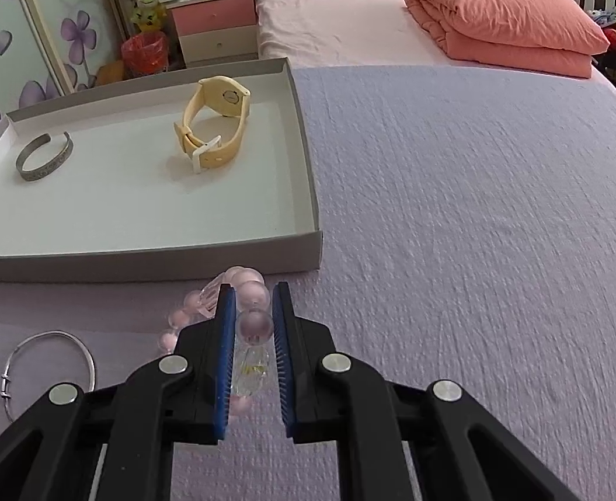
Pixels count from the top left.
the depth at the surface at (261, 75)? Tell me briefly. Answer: 305 mm or so.
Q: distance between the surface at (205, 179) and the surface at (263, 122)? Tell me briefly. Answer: It comes to 76 mm.
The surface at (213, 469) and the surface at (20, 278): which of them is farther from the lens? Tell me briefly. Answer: The surface at (20, 278) is more distant.
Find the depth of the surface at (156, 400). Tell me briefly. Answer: Somewhere near 63 mm.
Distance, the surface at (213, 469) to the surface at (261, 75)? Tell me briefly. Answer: Somewhere around 312 mm.
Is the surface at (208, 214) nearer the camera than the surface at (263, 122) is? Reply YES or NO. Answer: YES
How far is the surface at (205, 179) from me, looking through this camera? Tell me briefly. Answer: 250 mm or so.
